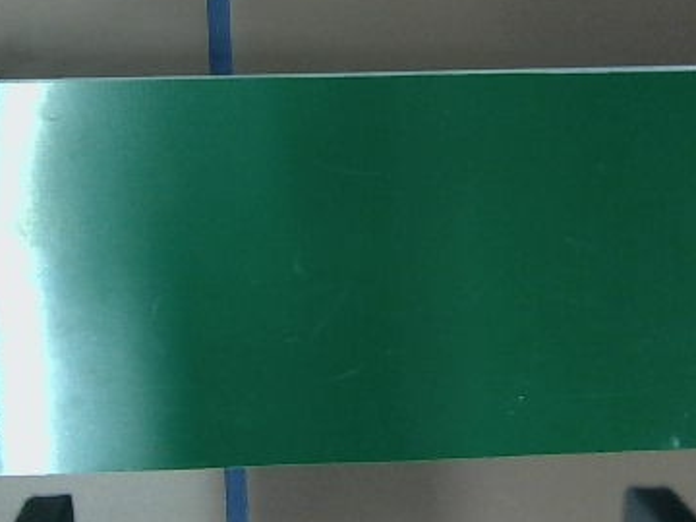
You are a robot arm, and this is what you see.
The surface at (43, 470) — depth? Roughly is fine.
34 cm
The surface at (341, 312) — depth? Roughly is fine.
35 cm
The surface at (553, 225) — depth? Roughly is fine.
35 cm
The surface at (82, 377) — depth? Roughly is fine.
34 cm
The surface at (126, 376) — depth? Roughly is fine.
34 cm
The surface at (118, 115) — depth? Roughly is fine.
32 cm
